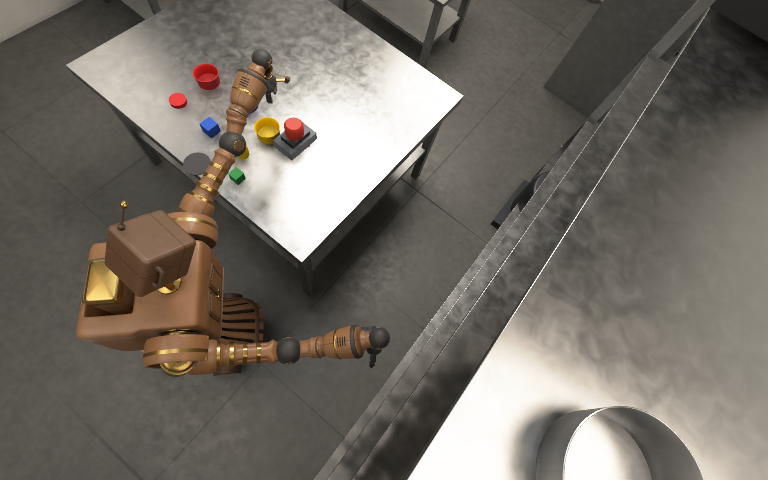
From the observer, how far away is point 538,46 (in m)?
3.71

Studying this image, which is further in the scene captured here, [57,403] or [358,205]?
[57,403]

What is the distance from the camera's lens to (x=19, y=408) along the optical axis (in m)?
2.08

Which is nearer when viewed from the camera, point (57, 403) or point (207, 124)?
point (207, 124)

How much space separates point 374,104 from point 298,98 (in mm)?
401

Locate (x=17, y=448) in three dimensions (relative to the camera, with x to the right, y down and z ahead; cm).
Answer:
(-189.9, 108.0, 201.4)

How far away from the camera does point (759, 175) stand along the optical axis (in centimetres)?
109.5

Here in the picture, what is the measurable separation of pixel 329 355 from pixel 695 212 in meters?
1.18

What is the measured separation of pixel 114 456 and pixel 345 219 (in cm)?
177.3

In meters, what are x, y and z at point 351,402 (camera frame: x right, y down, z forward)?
(-0.194, 0.968, 2.316)

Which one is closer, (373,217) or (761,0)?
(761,0)

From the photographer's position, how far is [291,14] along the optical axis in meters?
2.25

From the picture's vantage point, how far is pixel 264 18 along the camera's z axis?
2212 mm

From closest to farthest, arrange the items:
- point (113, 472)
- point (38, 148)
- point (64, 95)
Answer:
point (113, 472) < point (38, 148) < point (64, 95)

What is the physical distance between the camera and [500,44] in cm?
365.0

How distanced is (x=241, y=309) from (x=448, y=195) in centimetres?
167.3

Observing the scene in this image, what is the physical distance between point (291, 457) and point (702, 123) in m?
2.36

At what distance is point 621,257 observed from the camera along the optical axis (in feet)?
3.05

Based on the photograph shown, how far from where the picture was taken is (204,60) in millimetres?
2044

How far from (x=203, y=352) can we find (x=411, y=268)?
5.349 ft

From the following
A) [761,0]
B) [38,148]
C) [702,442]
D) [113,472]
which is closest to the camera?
[702,442]

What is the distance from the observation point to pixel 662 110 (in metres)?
1.14

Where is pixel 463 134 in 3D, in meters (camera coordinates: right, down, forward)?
(0.652, -0.865, 3.189)
